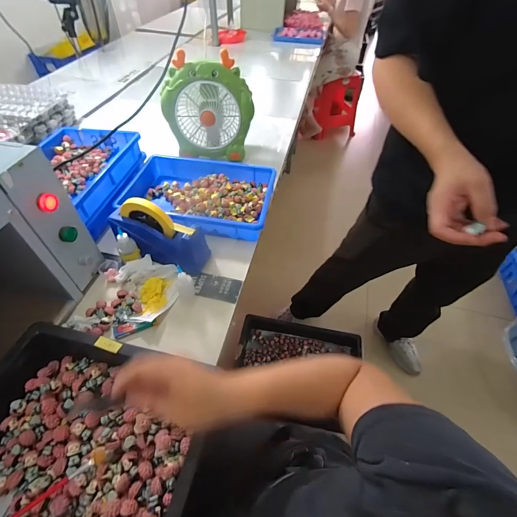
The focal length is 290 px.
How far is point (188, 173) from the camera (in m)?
0.738
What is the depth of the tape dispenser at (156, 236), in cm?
60.9
